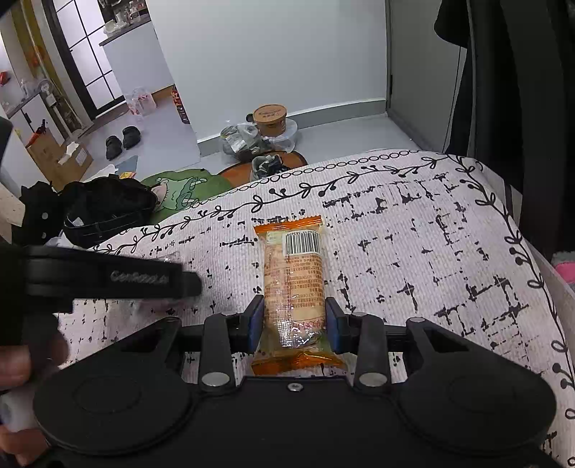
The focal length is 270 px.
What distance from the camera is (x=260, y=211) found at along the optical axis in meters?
0.23

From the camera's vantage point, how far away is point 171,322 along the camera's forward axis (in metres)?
0.09

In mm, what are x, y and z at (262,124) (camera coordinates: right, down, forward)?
(-132, -441, 994)

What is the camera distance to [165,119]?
1569mm

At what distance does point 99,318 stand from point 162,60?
2311 millimetres

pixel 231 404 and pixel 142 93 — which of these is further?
pixel 142 93

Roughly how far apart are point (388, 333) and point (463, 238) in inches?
4.74

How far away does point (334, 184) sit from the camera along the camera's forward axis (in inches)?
8.96

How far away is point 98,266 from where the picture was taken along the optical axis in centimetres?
8.5

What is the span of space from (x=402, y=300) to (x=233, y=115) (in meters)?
1.16

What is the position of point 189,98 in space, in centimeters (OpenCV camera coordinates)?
(-46.4, -60.2, 99.2)

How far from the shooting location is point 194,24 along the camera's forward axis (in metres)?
0.74

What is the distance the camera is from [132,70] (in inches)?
64.28

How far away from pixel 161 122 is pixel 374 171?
5.904ft

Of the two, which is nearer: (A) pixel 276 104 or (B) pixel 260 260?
(B) pixel 260 260

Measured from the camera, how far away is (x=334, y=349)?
3.71 inches

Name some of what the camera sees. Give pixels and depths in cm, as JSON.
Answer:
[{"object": "white table cloth", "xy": [413, 234], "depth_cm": 18.2}, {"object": "orange packet", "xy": [293, 284], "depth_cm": 14.1}]

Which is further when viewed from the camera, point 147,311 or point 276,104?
point 276,104
